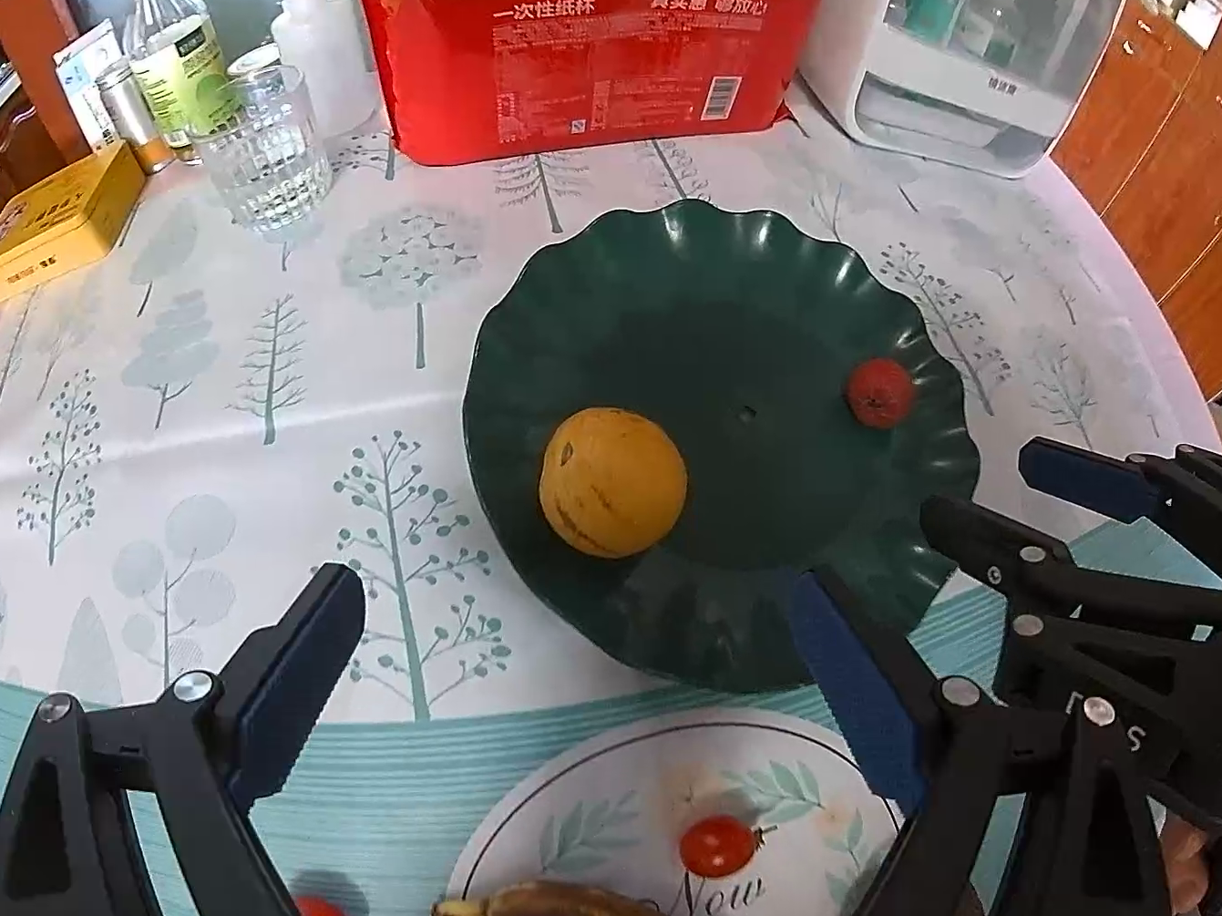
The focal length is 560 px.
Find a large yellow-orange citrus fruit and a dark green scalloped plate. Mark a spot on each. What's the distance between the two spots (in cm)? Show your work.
Large yellow-orange citrus fruit: pixel (611, 485), depth ~ 18.5 cm
Dark green scalloped plate: pixel (718, 324), depth ~ 27.1 cm
Difference in the image plane ~ 9.2 cm
Depth difference = 27.1 - 18.5 = 8.6 cm
Total distance = sqrt(difference in the image plane**2 + depth difference**2) = sqrt(9.2**2 + 8.6**2) = 12.6 cm
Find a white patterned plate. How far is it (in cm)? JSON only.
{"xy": [601, 814], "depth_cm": 17.7}
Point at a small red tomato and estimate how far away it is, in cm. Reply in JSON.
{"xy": [880, 386], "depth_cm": 23.1}
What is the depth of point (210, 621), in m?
0.204
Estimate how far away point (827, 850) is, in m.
0.164
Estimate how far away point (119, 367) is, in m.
0.265
